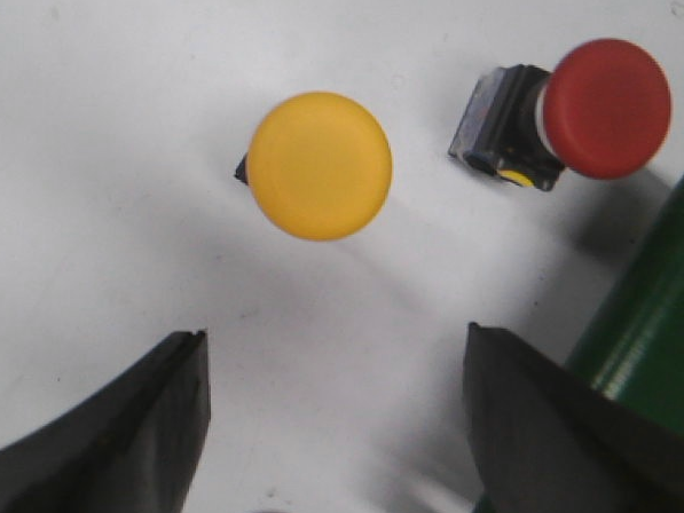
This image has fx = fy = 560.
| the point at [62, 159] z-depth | 20.3 centimetres. |
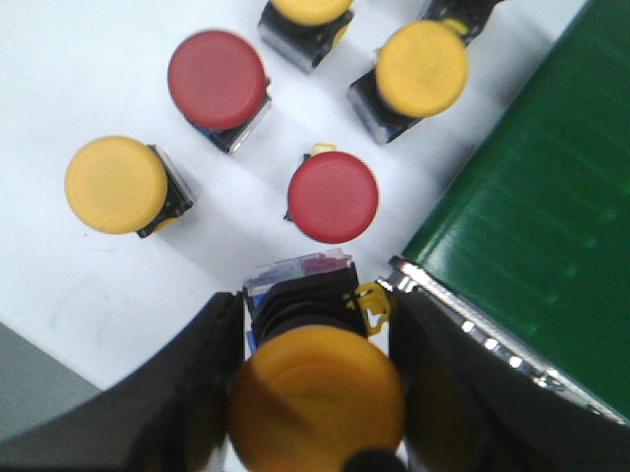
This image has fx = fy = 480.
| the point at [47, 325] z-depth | 26.1 centimetres. |
